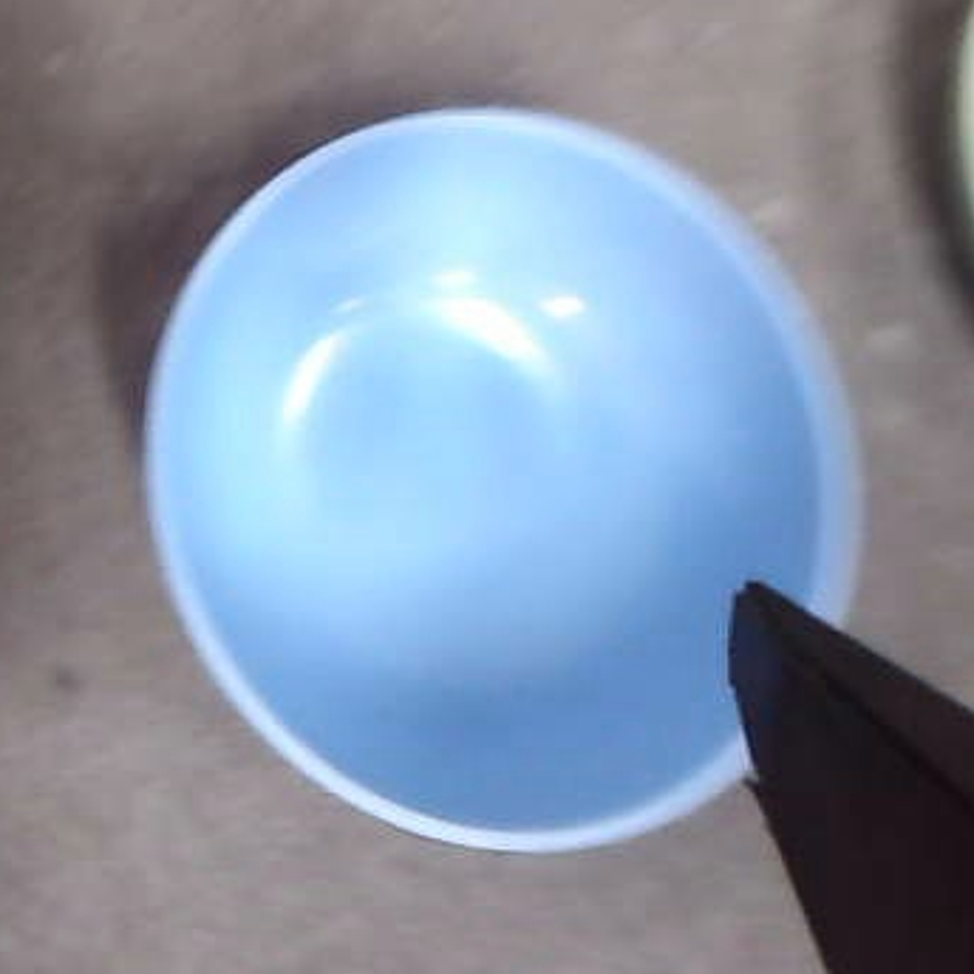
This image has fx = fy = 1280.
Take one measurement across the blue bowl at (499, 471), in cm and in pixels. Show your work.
True size ≈ 13.8 cm
Opposite edges: (306, 774), (687, 180)
Size in pixels = √((687 − 306)² + (774 − 180)²) = 706 px
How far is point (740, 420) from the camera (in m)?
0.272
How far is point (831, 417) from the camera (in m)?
0.262
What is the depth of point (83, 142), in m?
0.291
